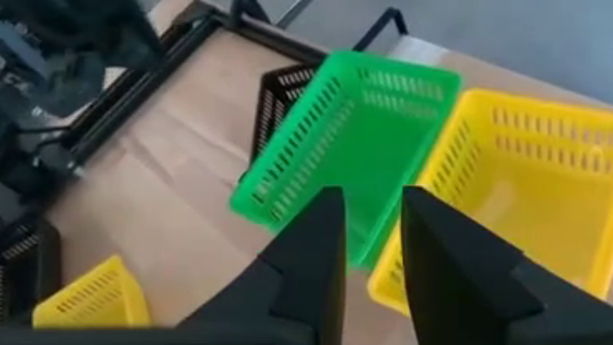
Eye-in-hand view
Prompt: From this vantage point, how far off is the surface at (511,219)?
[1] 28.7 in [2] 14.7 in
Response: 2

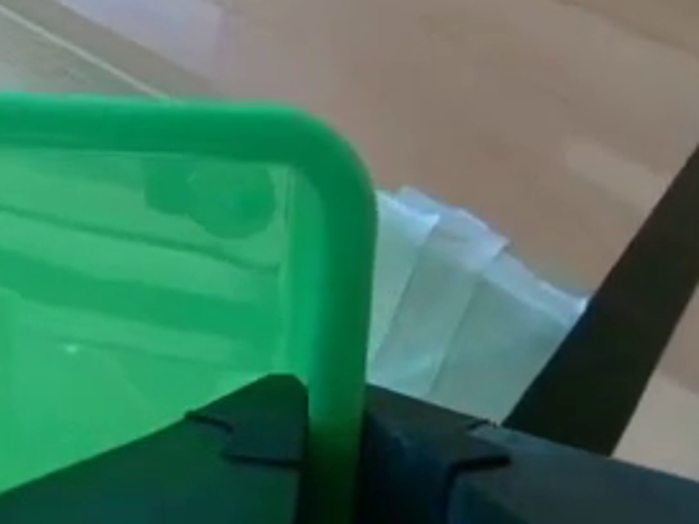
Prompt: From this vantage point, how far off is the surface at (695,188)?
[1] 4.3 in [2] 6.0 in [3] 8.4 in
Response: 2

